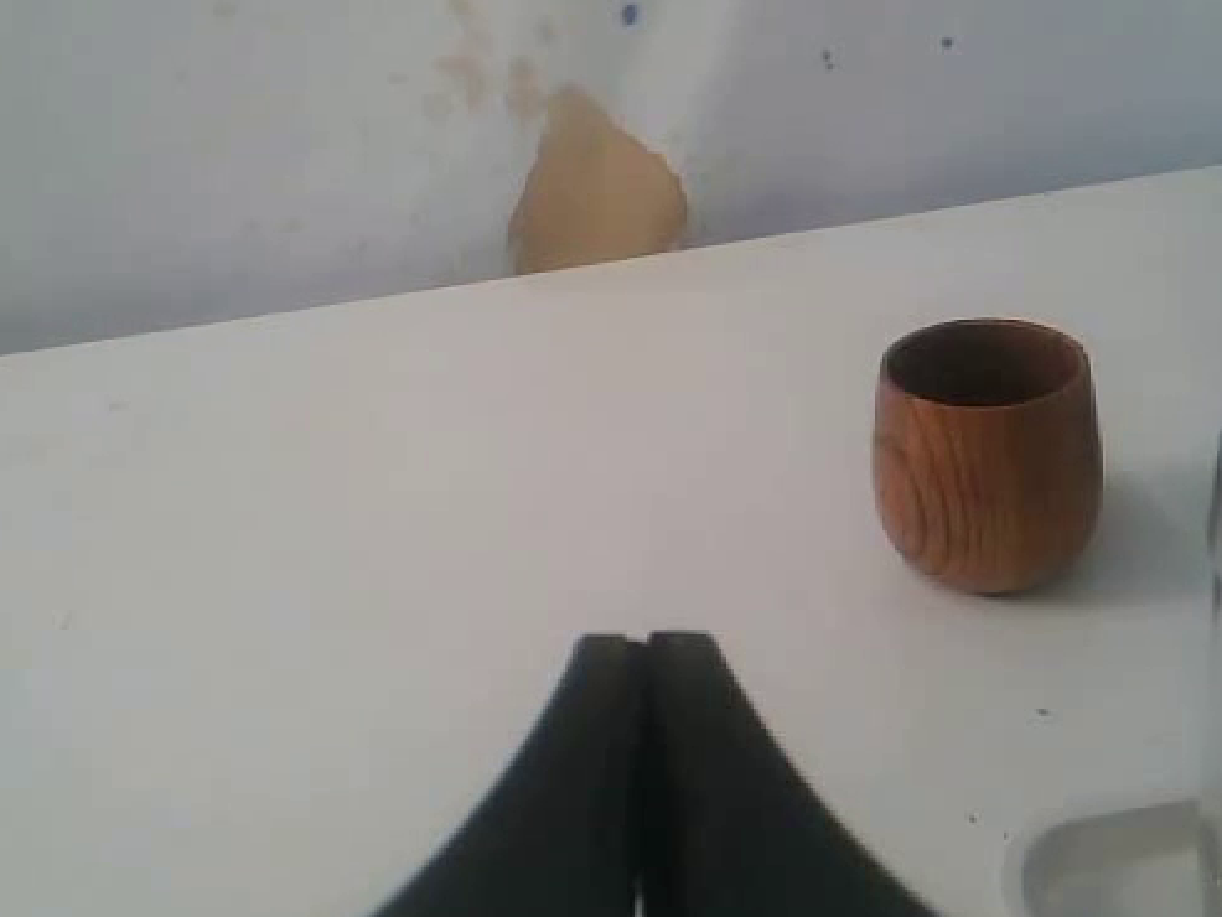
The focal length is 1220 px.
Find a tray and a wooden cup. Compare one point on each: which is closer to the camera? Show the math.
Tray: pixel (1089, 878), depth ≈ 31.1 cm
Wooden cup: pixel (987, 459), depth ≈ 37.8 cm
Compare the depths: 31.1 < 37.8
Closer to the camera: tray
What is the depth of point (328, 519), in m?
0.520
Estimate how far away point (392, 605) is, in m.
0.459
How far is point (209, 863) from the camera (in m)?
0.361
